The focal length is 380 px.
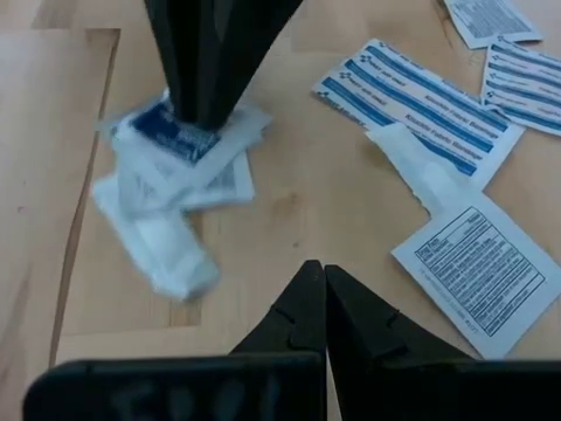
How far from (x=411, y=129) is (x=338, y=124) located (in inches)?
1.32

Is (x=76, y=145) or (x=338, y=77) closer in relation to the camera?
(x=76, y=145)

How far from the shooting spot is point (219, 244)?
0.450 ft

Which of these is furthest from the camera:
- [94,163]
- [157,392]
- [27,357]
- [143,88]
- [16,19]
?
[16,19]

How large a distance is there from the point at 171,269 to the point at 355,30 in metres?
0.16

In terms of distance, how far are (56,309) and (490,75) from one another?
0.715ft

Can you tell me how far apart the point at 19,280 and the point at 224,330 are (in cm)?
7.1

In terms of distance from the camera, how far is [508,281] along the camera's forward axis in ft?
0.44

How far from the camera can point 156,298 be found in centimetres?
12.6

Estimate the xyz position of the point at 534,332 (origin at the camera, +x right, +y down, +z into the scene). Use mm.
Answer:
(87, 42, 124)

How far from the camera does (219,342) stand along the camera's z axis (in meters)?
0.12

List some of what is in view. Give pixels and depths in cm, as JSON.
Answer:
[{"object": "alcohol pad packet", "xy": [187, 132], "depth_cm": 16.2}]

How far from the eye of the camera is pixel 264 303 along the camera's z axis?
12.7 cm

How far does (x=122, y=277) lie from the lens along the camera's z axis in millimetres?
129

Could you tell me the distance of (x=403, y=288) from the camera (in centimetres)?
13.1

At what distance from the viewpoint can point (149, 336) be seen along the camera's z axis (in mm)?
120

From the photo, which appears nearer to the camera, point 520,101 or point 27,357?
point 27,357

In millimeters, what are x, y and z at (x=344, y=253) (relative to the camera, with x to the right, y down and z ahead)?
(23, 16, 137)
